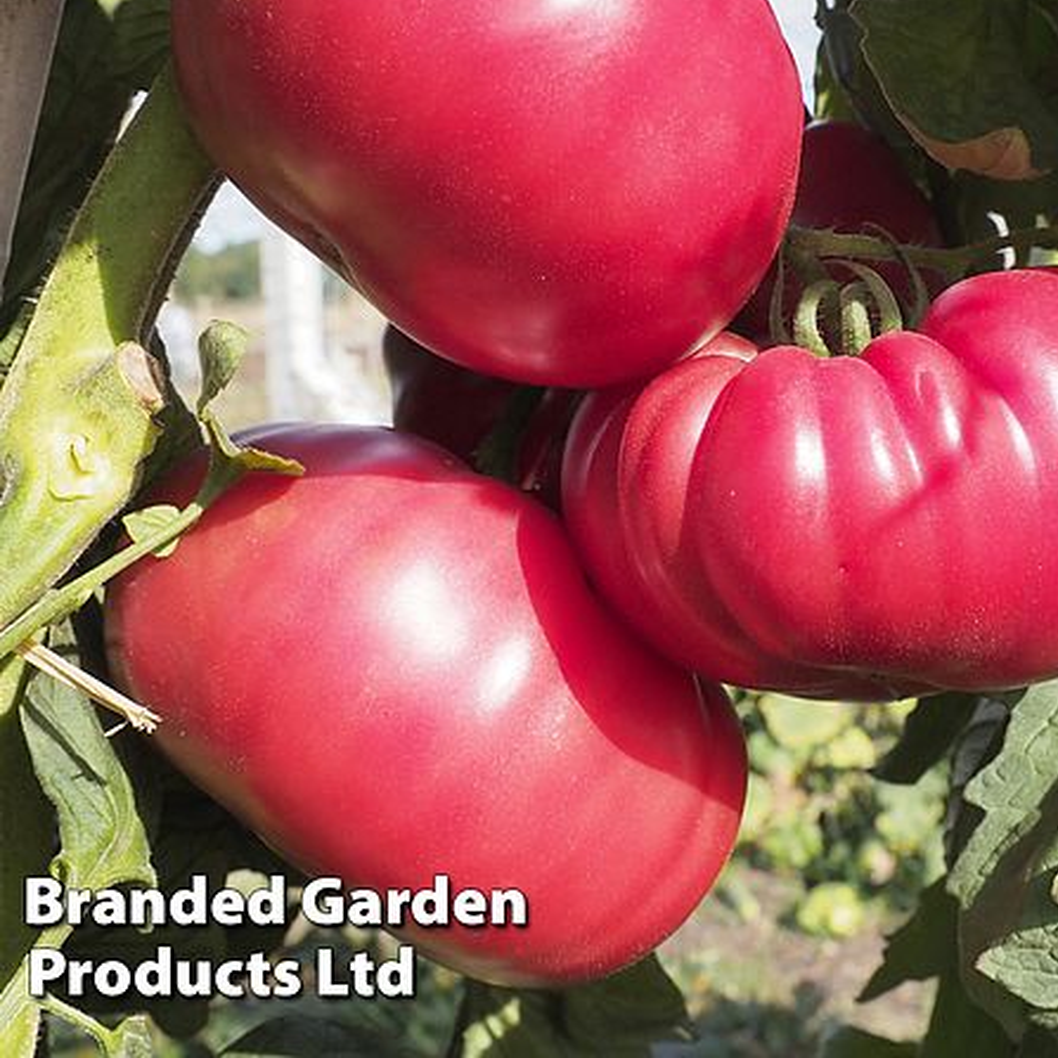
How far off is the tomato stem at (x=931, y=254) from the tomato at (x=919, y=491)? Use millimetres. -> 78 mm
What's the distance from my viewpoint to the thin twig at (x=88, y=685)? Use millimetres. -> 474 mm
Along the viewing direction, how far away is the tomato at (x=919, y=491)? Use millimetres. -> 462 mm
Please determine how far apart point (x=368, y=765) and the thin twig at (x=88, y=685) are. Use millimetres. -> 47 mm
